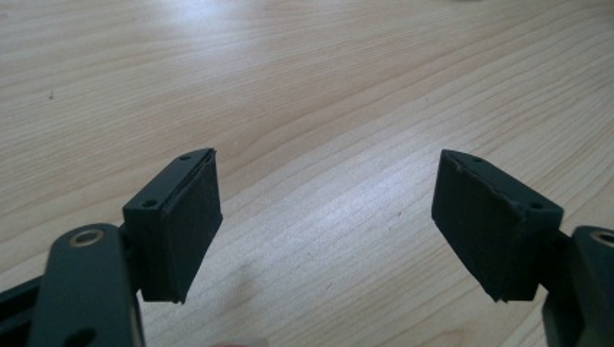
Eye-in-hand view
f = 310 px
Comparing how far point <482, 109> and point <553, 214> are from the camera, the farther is point <482, 109>.
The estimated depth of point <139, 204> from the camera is 2.7 inches.
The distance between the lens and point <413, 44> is 8.8 inches.
